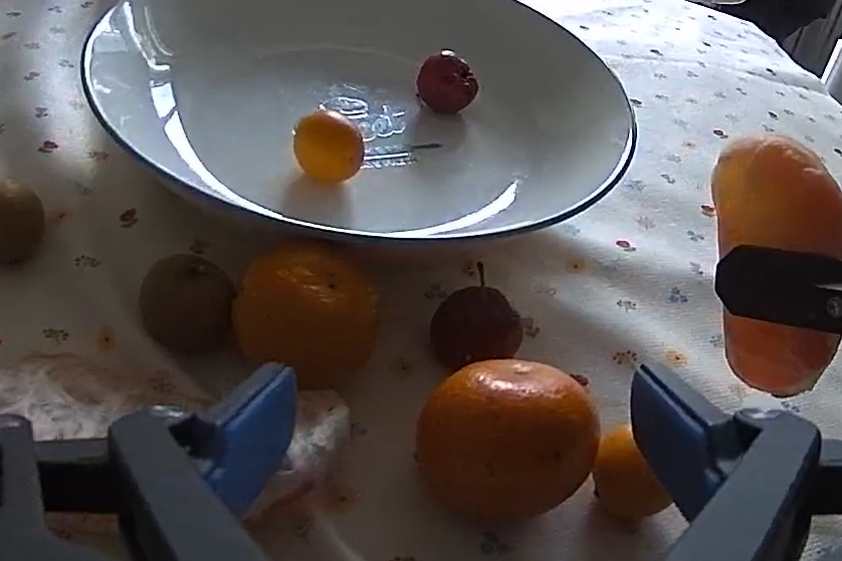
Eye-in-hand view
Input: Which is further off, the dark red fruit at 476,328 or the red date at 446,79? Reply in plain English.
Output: The red date is the more distant one.
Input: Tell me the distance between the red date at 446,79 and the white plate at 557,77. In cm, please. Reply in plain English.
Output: Close to 4.9 cm.
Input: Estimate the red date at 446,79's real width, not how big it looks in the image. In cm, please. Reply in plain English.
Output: I'd estimate 2.5 cm.
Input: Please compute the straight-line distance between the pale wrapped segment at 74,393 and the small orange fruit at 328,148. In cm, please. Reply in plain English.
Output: Somewhere around 12.1 cm.
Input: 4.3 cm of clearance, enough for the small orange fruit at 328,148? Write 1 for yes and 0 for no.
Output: 1
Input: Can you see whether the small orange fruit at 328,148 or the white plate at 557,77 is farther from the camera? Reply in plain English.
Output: That would be the white plate.
